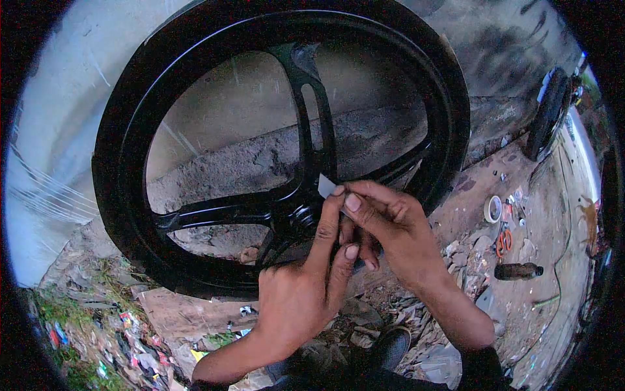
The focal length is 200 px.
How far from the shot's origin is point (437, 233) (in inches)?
18.81

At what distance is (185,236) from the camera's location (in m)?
0.38

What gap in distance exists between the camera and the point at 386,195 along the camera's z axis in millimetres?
193

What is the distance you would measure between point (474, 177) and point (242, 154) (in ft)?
2.19

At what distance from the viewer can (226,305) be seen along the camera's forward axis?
17.99 inches

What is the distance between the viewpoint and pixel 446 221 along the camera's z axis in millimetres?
480

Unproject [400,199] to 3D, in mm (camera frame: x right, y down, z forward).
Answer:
(89, 3, 188)

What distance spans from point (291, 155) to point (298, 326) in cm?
24.4

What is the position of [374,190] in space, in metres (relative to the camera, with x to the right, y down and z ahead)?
(0.063, -0.006, 0.198)

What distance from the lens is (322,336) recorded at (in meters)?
0.46

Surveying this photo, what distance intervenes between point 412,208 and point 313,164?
0.19 meters

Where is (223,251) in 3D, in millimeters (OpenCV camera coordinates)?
(-247, 150, 499)

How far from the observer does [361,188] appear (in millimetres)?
201

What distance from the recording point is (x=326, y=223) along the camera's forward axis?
189mm

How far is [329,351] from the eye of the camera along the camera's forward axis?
43.9cm
